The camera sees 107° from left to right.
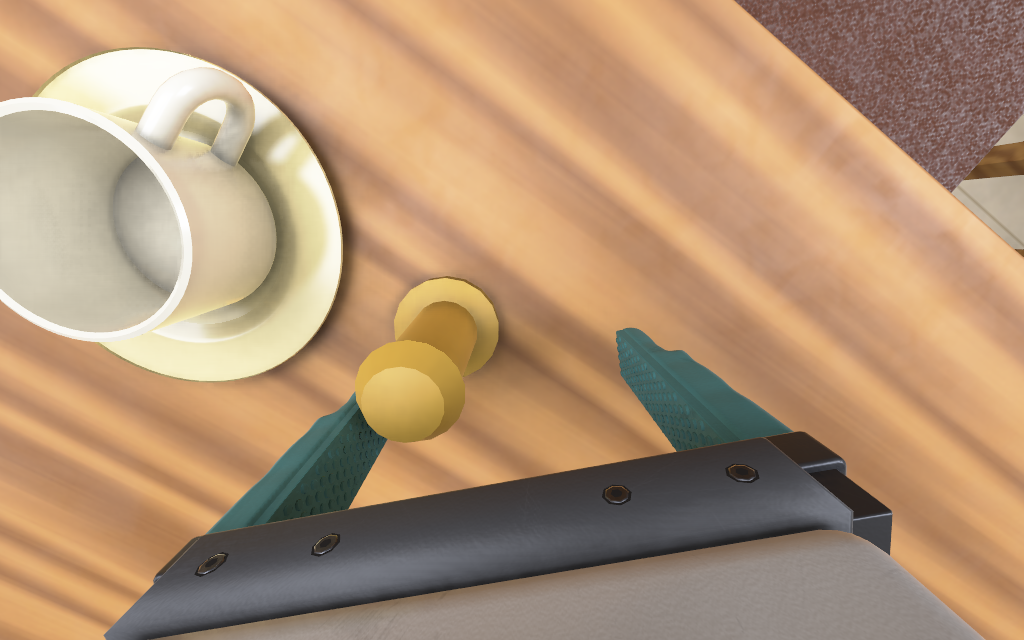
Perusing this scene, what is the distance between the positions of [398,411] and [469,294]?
98mm

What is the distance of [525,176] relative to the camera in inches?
8.02

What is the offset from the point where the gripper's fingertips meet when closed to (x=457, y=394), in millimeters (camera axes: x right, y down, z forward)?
(-16, -1, -50)

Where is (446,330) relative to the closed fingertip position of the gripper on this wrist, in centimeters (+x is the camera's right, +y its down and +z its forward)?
(-2.5, -2.2, -1.9)

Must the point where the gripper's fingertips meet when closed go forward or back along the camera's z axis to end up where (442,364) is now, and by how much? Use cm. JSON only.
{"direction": "back", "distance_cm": 5.3}

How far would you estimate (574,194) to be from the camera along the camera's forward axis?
206 mm

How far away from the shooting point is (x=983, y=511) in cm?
26.0

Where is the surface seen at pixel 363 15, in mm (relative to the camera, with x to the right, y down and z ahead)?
(-72, -148, 185)

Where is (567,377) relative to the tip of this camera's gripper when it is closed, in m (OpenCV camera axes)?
(0.038, 0.009, 0.049)

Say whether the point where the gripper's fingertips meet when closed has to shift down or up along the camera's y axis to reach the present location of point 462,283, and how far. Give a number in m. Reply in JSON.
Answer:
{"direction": "up", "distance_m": 0.047}

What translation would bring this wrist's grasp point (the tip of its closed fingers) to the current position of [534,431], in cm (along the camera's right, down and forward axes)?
(1.8, 4.4, 5.8)

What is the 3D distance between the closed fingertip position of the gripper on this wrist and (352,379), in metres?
0.106

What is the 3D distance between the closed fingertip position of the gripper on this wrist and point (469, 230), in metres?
0.083

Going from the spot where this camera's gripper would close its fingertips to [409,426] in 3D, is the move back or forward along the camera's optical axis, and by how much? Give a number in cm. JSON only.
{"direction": "back", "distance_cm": 5.7}

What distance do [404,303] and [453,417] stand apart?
9.6 centimetres

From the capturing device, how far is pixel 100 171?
0.182 metres

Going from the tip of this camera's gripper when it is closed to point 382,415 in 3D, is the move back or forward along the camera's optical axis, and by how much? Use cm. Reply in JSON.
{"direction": "back", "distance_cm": 5.8}

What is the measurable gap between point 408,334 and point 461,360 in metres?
0.024

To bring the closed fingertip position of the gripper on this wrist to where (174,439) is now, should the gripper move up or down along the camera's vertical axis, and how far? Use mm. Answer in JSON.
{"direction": "down", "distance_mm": 49}

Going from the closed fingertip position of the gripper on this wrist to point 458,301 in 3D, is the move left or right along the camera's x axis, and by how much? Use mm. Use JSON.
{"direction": "left", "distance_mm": 26}
